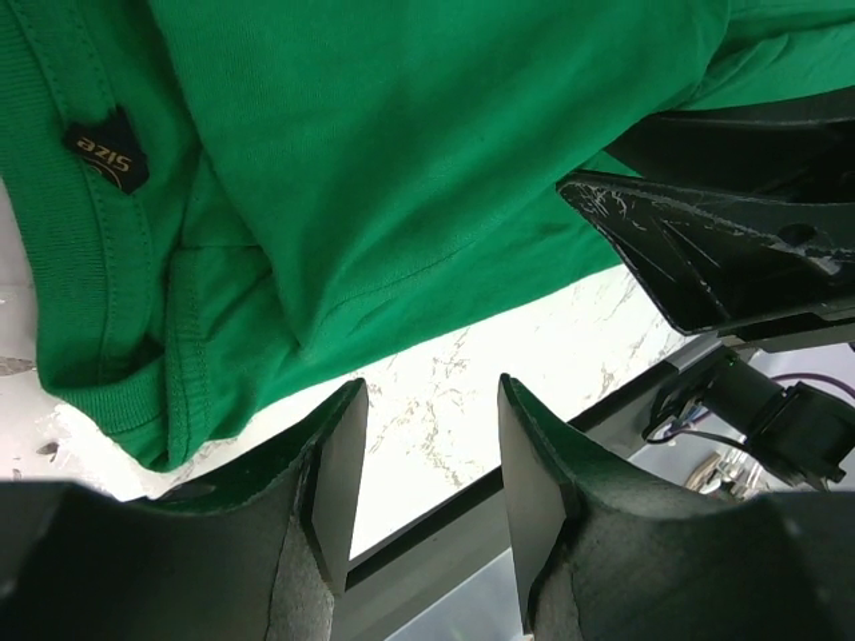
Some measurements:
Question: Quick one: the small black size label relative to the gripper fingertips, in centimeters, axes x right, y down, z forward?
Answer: (-7.3, -5.9, -3.1)

